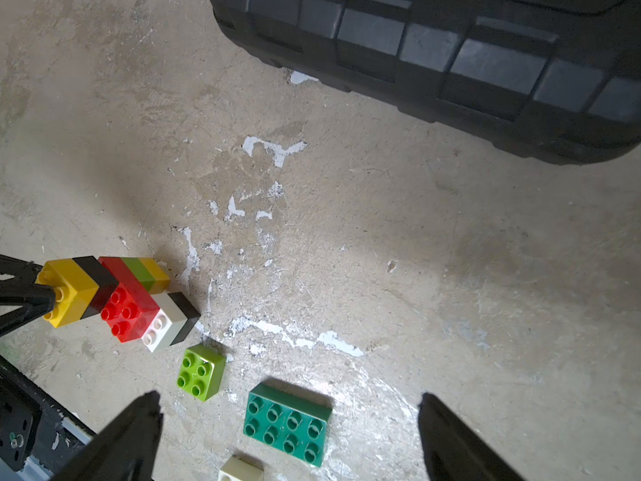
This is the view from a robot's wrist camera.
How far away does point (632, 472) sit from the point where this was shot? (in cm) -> Relative to the camera, point (632, 472) sits at a depth of 19.3 cm.
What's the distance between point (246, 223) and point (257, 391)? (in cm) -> A string stretched from point (246, 223) to point (257, 391) would measure 13.0 cm.
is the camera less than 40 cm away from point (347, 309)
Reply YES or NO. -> YES
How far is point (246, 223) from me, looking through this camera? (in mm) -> The estimated depth of point (246, 223) from the camera is 260 mm.
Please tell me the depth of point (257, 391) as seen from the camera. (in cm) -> Point (257, 391) appears at a camera distance of 23.4 cm.
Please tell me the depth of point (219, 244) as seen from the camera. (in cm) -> From where the picture was taken, point (219, 244) is about 26.6 cm away.
